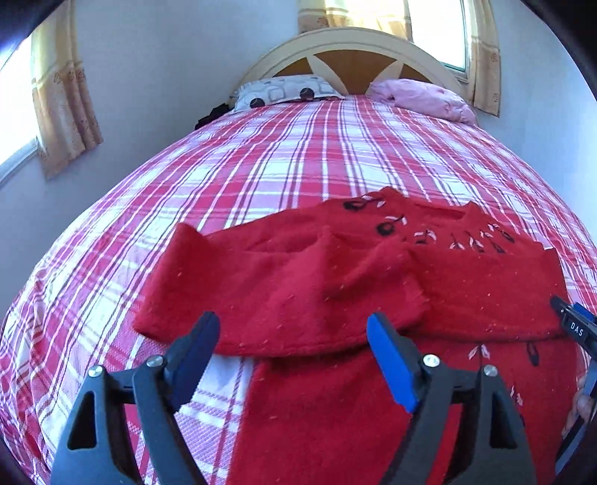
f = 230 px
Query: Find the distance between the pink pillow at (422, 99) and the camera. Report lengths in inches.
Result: 32.8 inches.
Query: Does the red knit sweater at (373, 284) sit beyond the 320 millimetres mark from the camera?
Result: No.
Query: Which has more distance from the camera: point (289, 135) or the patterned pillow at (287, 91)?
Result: The patterned pillow at (287, 91).
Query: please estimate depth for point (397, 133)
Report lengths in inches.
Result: 21.8 inches.
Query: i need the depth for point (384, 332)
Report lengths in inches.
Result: 3.7 inches.
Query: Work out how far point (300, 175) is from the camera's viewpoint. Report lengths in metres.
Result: 0.360 metres.
